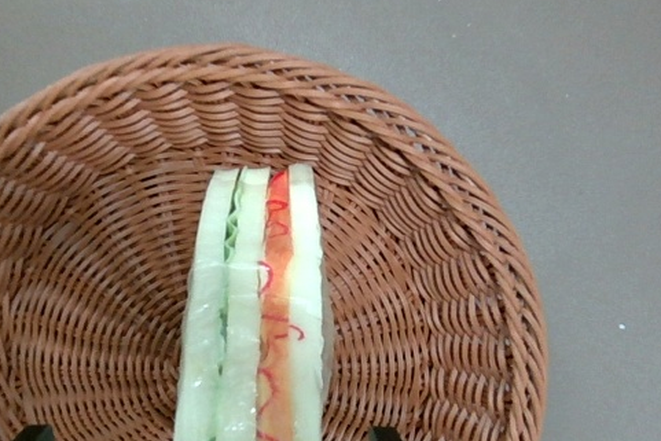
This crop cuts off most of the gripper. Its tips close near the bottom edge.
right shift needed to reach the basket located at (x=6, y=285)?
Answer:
No.
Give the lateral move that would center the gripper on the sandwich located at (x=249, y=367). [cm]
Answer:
That's 1.0 cm to the right.
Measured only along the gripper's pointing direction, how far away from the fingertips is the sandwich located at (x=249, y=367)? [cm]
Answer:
The sandwich located at (x=249, y=367): 1.9 cm.
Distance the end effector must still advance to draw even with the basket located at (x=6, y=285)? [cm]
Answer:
About 11.1 cm.
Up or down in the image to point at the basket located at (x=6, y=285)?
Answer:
The gripper should go up.
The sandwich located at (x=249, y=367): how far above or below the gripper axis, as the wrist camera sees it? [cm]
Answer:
Moving 1.5 cm up aligns it.
